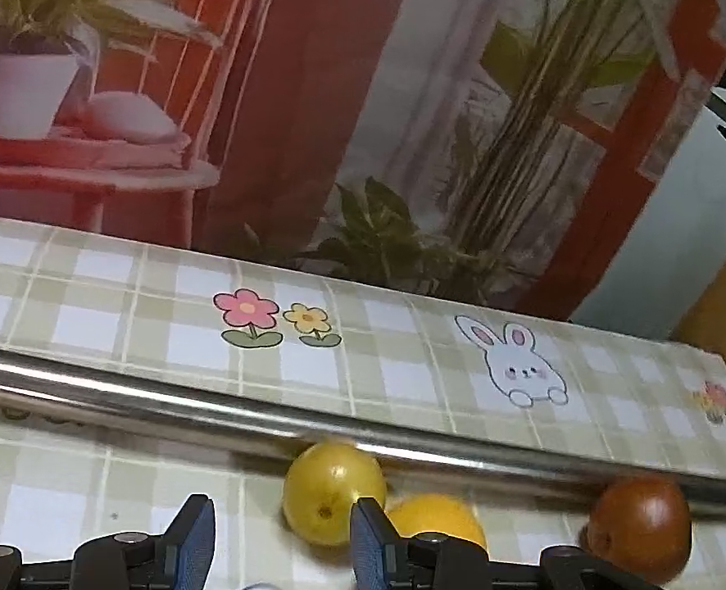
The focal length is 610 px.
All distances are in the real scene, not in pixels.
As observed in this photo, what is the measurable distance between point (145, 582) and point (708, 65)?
0.734m

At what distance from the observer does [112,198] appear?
21.45 inches

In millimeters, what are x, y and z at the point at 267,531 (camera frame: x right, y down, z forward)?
(-43, 109, 265)

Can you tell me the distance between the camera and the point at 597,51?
1.816ft

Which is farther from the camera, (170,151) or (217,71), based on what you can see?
(170,151)

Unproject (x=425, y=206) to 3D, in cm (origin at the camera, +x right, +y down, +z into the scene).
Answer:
(6.7, -9.3, 64.4)

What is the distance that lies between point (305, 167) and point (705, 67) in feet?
1.550

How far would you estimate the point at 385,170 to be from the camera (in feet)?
1.988

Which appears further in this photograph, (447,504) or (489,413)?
(489,413)

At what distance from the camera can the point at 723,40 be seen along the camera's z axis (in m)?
0.567

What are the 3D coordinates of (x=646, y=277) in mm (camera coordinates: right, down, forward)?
(566, -47, 1131)

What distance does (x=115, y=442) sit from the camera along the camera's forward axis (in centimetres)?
26.9

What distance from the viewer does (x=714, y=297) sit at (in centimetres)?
60.3

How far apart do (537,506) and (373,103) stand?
0.381 metres

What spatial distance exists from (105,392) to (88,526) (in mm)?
63

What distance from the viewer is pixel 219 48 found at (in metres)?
0.485

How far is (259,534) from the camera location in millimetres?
262

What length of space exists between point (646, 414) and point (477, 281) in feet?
0.974

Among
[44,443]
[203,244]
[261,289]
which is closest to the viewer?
[44,443]

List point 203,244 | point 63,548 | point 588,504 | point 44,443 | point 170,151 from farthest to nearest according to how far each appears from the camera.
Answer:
point 203,244, point 170,151, point 588,504, point 44,443, point 63,548

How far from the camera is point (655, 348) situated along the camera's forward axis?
0.552 metres

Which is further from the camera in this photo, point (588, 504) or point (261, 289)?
point (261, 289)

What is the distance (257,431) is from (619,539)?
20.3cm
